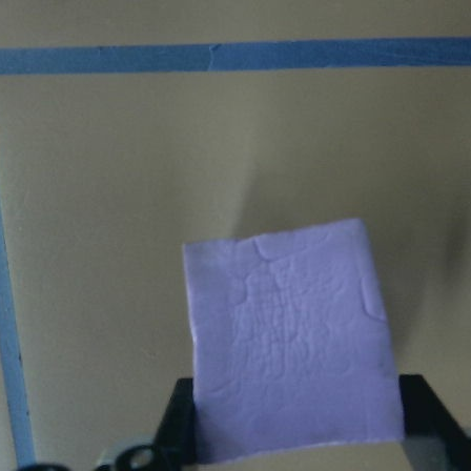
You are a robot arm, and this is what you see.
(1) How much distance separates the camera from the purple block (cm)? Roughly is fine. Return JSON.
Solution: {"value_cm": 14}
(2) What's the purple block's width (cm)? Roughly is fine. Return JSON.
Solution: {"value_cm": 6}
